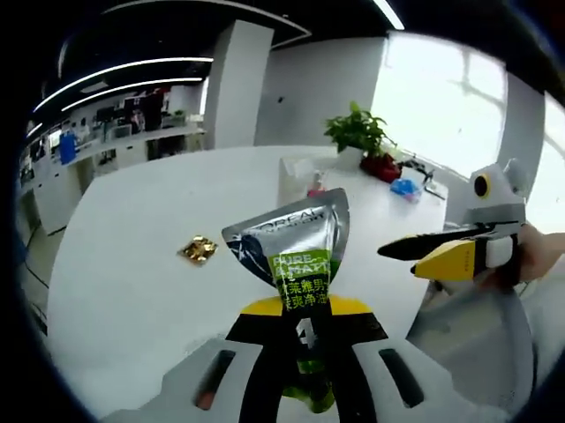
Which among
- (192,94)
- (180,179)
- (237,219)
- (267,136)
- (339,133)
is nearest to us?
(237,219)

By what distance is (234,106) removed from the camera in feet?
7.303

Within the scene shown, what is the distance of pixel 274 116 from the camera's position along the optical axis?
9.839ft

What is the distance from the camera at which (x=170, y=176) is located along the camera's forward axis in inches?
22.37

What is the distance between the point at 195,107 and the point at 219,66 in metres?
3.460

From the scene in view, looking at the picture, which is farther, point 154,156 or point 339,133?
point 154,156

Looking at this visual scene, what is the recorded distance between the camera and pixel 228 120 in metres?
2.285

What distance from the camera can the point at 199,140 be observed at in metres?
2.237

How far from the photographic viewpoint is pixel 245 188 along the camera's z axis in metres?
0.563

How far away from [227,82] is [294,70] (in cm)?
123.4

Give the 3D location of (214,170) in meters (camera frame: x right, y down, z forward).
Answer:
(-0.335, -0.184, 0.665)

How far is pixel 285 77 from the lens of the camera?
259.6 centimetres

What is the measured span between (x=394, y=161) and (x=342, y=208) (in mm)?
1023

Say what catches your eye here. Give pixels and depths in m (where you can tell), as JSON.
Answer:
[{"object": "white round table", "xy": [133, 264]}, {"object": "green label", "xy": [296, 264], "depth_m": 0.107}, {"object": "small gold foil wrapper", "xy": [199, 250], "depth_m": 0.299}, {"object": "potted green plant", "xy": [358, 132], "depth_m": 0.859}]

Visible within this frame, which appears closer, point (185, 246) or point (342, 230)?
point (342, 230)

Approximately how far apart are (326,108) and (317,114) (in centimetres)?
17.4

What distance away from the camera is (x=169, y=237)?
0.308 meters

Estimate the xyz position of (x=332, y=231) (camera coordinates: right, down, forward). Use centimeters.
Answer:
(2.4, 1.0, 13.8)
